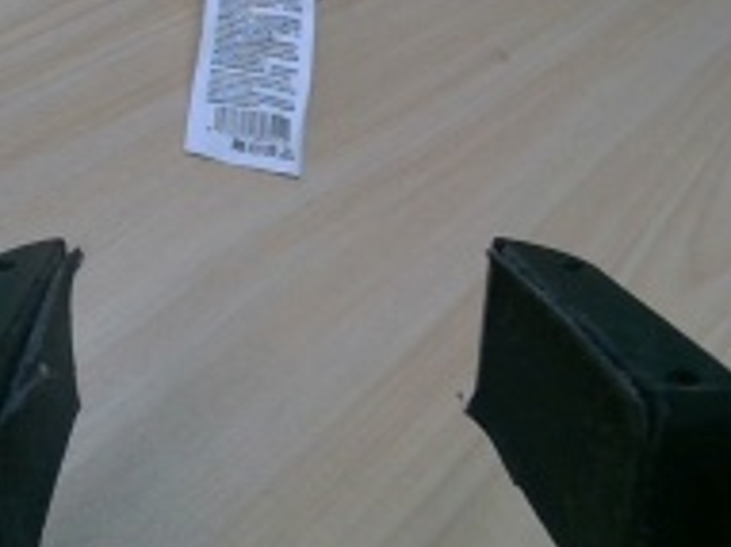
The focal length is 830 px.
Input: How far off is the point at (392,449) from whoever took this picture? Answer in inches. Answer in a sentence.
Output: The range from the camera to the point at (392,449) is 6.6in.
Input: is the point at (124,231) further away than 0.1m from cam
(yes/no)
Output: Yes.
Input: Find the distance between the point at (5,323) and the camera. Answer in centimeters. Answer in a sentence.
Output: In camera coordinates, the point at (5,323) has a depth of 7.6cm.
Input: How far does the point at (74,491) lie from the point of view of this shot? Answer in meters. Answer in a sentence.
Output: From the viewpoint of this photo, the point at (74,491) is 0.135m away.
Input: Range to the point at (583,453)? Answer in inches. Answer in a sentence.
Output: From the lens, the point at (583,453) is about 3.3in away.
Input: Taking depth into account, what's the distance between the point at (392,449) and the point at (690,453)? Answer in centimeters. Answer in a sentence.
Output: The real-world distance between the point at (392,449) and the point at (690,453) is approximately 9.7cm.
